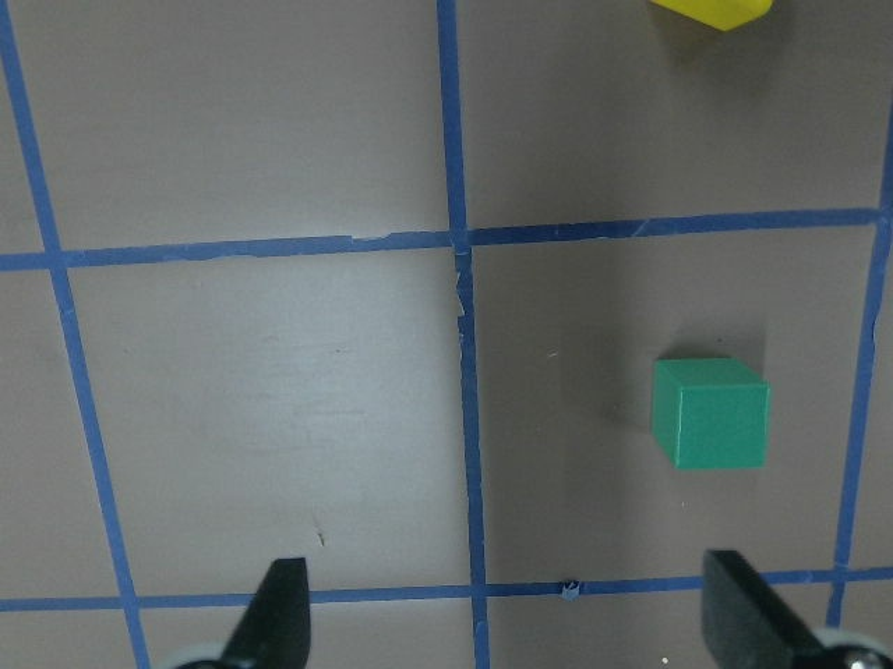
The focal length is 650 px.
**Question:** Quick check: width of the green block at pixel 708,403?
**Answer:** About 65 millimeters.

